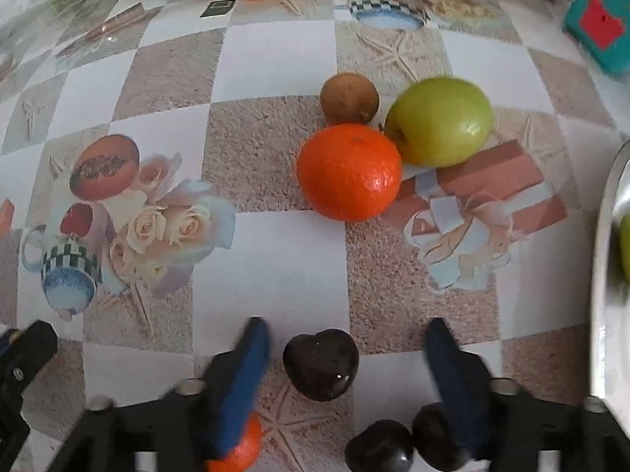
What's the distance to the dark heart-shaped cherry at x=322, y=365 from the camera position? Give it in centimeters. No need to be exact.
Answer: 10 centimeters.
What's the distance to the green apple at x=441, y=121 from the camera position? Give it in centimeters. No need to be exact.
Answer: 11 centimeters.
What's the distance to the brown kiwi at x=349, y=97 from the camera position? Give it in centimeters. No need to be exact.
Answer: 13 centimeters.
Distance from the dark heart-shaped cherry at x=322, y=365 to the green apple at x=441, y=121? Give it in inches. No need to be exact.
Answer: 4 inches.
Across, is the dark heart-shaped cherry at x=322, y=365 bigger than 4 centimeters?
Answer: Nope.
